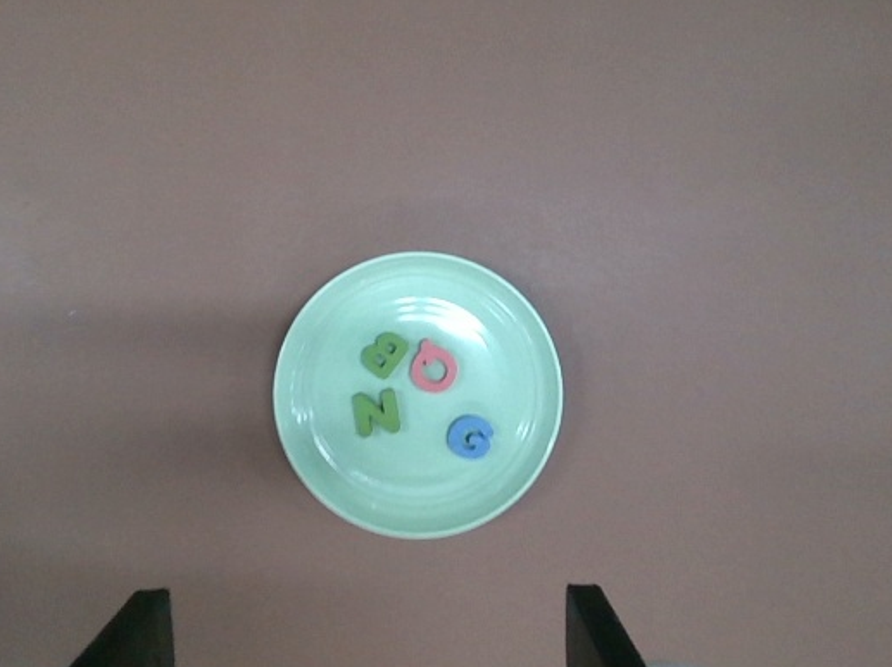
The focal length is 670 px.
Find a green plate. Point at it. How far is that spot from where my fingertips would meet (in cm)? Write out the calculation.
Where the fingertips would meet: at (368, 597), depth ≈ 16.4 cm
Green plate: at (371, 445), depth ≈ 48.0 cm
Ahead = object depth − fingertip depth = 48.0 − 16.4 = 31.6 cm
Right of the fingertips ≈ -1.9 cm
Down from the fingertips ≈ 0.6 cm
Distance = √(ahead² + right² + down²) = √(31.6² + (-1.9)² + 0.6²) = 31.7 cm
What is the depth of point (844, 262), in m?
0.472
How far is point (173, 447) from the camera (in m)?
0.485
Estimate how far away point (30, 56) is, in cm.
46.4
